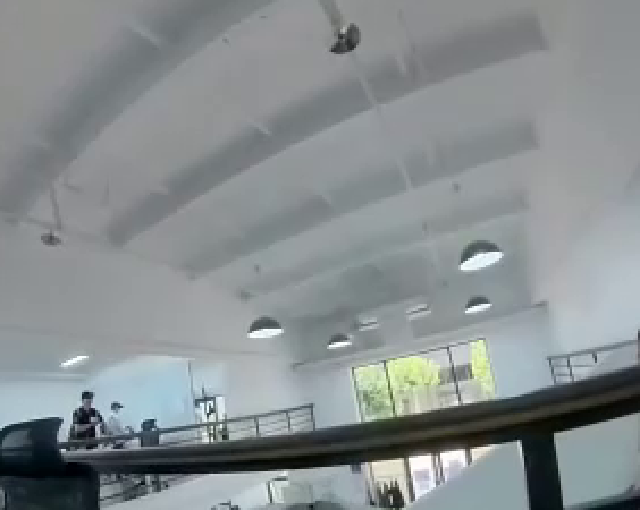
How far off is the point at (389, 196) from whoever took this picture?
181.9 inches.

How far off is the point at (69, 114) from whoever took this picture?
103.1 inches.

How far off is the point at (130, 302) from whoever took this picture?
185.4 inches.

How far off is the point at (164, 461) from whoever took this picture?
30.0 inches.

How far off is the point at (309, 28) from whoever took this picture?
104.3 inches.

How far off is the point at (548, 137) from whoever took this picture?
143.9 inches.

